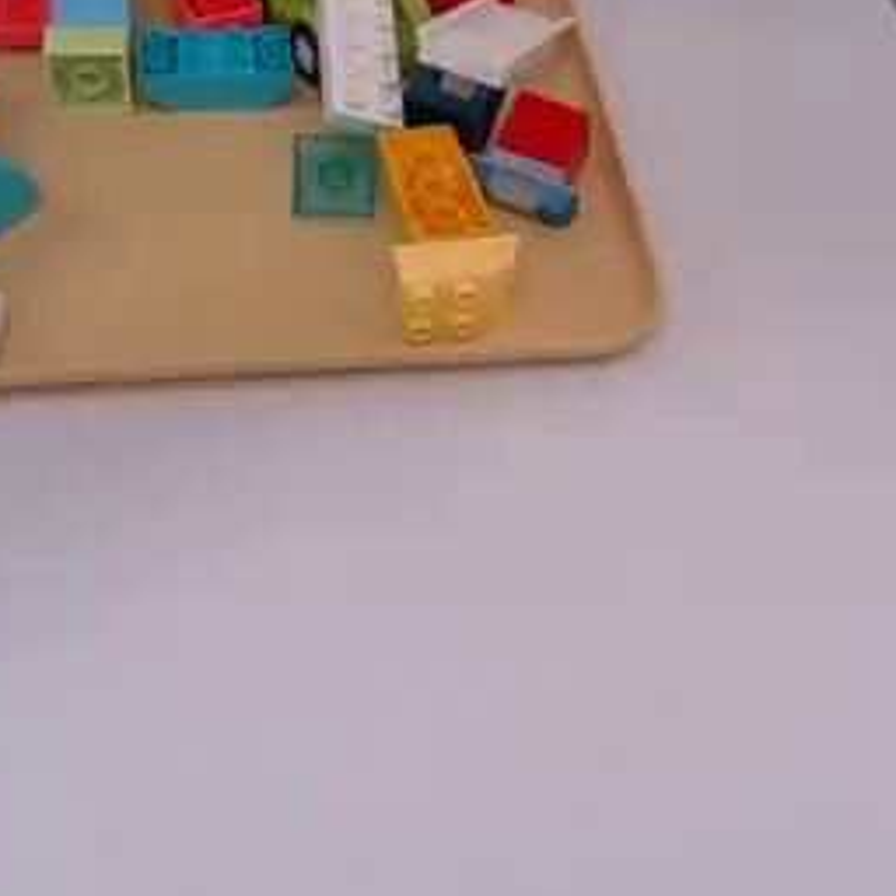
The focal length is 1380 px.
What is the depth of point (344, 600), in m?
0.441
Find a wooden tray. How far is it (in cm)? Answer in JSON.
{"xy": [162, 264], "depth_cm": 52.7}
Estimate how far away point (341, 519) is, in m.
0.462
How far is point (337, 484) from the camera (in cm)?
47.1
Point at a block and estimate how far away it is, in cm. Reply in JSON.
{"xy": [456, 281], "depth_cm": 50.0}
